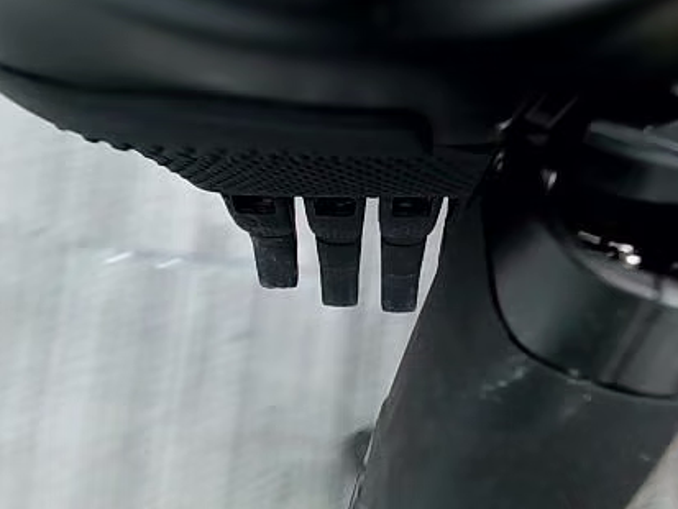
Point (171, 476) lies at roughly 56.1 centimeters from the camera.
Point (309, 142) appears at a camera distance of 6.6 centimeters.
The picture puts point (46, 128) at a depth of 61.5 centimeters.
Of point (33, 176) and point (421, 178), the camera is farther from point (33, 176).
Straight-line distance, point (309, 142) to point (345, 283): 13.3 centimeters.
Measured point to point, point (33, 176) and point (171, 476) are 37.6 centimeters apart.
